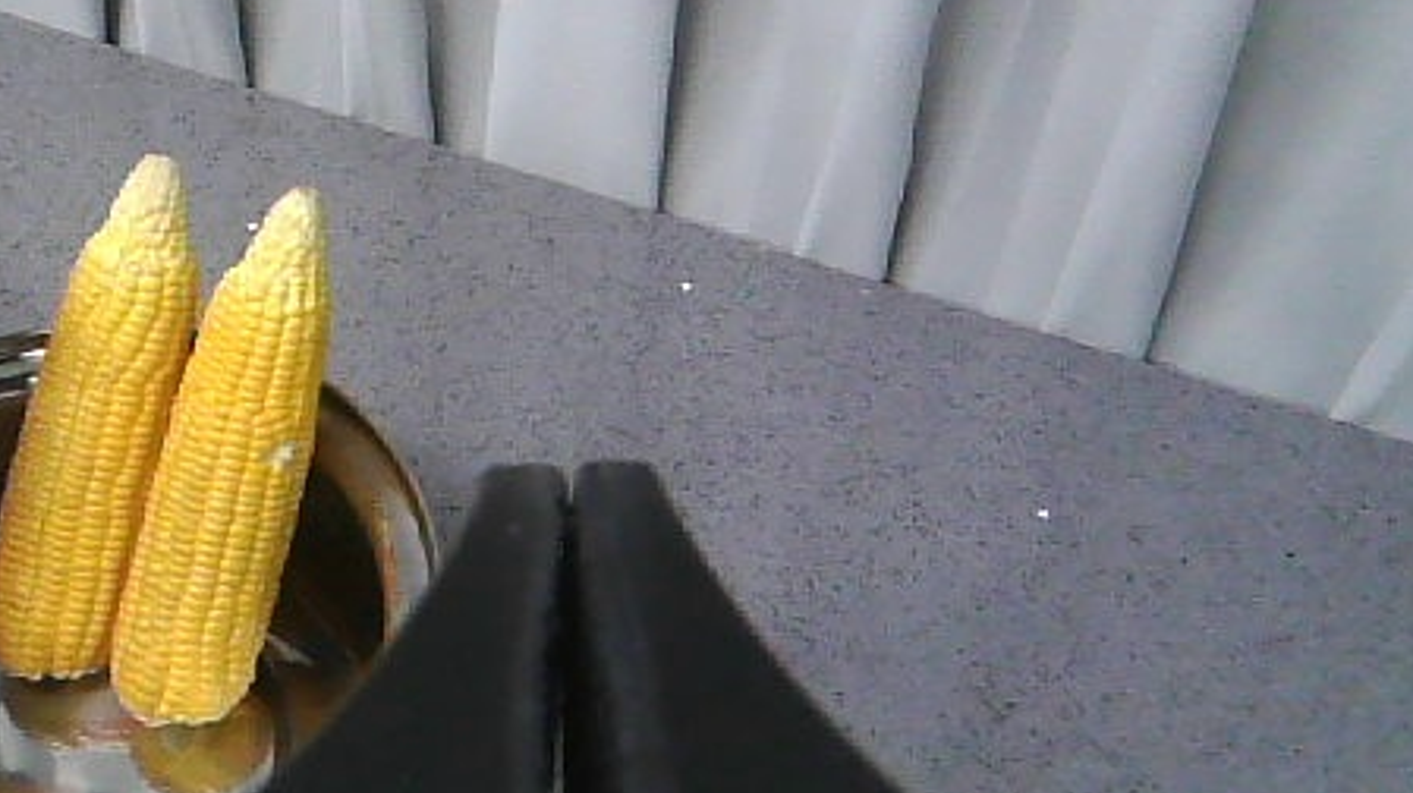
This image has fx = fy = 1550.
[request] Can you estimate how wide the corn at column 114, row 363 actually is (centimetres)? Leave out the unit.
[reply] 4.3
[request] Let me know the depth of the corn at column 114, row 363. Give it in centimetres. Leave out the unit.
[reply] 49.7
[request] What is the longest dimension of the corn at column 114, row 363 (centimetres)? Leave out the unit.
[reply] 17.6
